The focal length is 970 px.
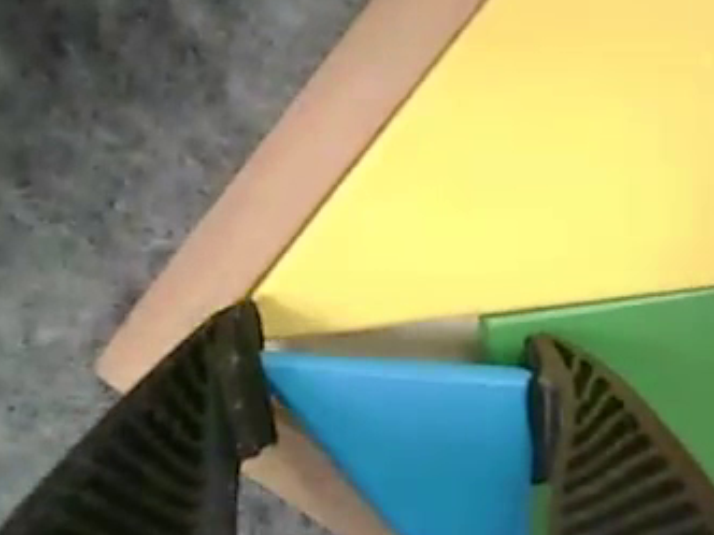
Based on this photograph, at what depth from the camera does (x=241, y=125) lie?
126 millimetres

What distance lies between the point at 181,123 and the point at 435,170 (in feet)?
0.109

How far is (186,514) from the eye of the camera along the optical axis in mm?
94

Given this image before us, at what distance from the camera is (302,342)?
0.129 meters

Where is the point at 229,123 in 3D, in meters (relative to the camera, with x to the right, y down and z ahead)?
(-0.017, -0.019, 0.126)

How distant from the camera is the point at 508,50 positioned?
0.379ft

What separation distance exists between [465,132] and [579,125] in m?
0.014

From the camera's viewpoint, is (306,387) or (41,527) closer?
(41,527)

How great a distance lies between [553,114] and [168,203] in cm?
5.1

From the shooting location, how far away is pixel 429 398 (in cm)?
11.4

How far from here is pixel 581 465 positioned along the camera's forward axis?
0.328 ft

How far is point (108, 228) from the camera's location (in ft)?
0.424

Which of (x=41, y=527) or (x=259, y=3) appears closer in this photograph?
(x=41, y=527)

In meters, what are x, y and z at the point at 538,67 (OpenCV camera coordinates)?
(0.022, -0.024, 0.116)

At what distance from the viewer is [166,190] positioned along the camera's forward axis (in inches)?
5.05
